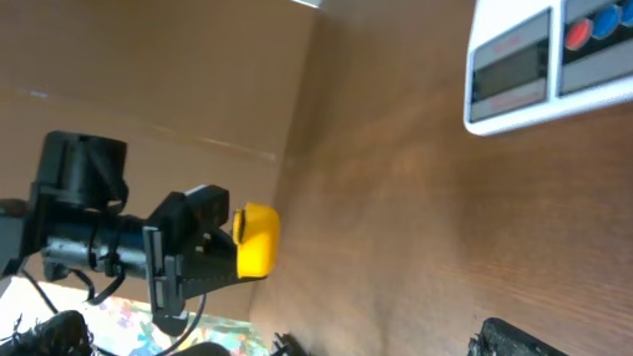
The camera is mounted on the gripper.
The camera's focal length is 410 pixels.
Prompt: The surface at (400,72) further away than the surface at (92,93)?
(a) Yes
(b) No
Response: (b) No

Prompt: Give me the range from the camera to the surface at (258,21).
(a) 59 cm
(b) 103 cm
Response: (b) 103 cm

Prompt: please estimate depth for the surface at (602,179)
(a) 87 cm
(b) 43 cm
(c) 175 cm
(d) 21 cm
Response: (d) 21 cm

Prompt: Estimate the distance from the camera to the surface at (262,8).
(a) 104 cm
(b) 61 cm
Response: (a) 104 cm

